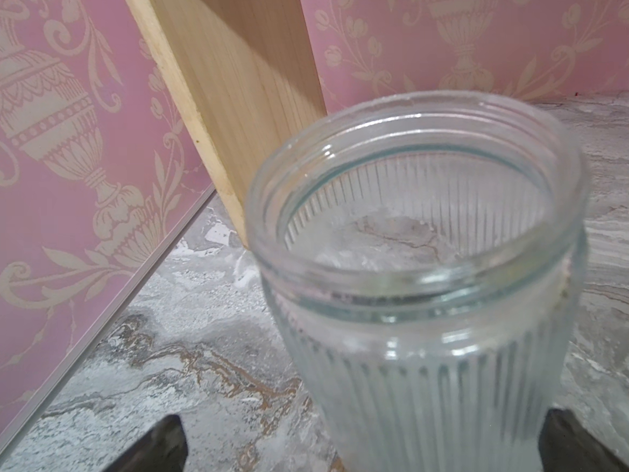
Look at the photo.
How far should I advance the hand so its fingertips are level with the wallpaper at (29, 176)? [centimeters] Digits only.
20.9
How big is the sideways gap from the hand to the wallpaper at (29, 176), and which way? [centimeters]
26.5 left
